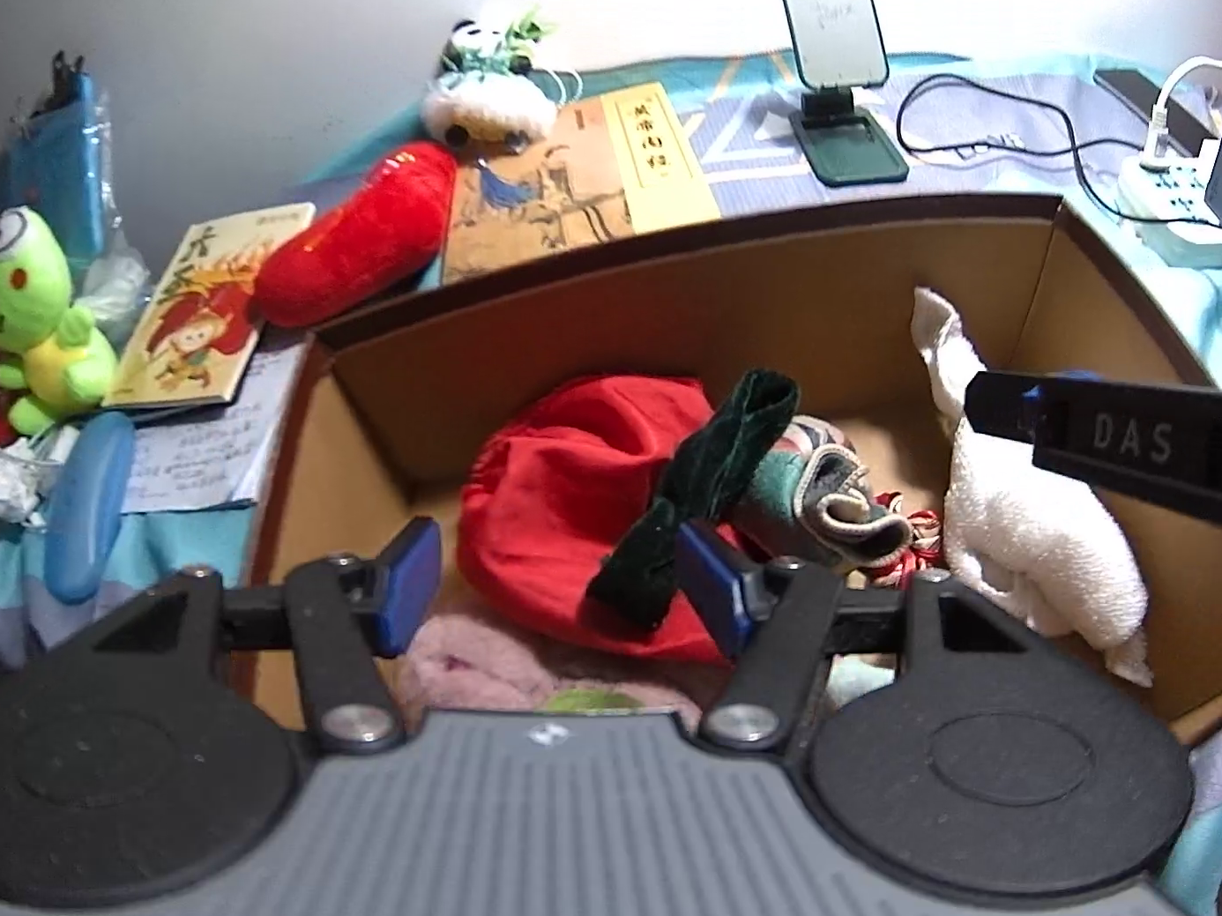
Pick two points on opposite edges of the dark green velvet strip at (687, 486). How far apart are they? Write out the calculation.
True span ≈ 2.7 cm
Edge pixels: (662, 470), (728, 513)
Apparent span = √((728 - 662)² + (513 - 470)²) = 79 px
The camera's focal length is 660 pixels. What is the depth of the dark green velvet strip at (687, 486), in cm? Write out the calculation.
Depth = focal length · true span / apparent span = 660 · 2.7 / 79 = 22.6 cm
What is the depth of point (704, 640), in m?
0.189
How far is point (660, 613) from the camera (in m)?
0.190
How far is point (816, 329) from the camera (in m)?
0.261
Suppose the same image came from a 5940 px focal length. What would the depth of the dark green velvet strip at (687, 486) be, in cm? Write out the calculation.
Depth = focal length · true span / apparent span = 5940 · 2.7 / 79 = 203.0 cm
